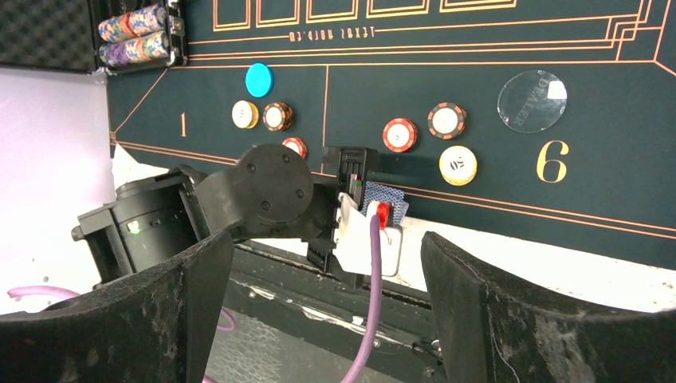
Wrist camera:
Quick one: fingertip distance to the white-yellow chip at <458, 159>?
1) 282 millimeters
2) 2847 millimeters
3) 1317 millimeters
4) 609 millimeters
1
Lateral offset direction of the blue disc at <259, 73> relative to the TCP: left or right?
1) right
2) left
2
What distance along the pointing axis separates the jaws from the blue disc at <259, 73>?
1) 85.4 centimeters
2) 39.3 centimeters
2
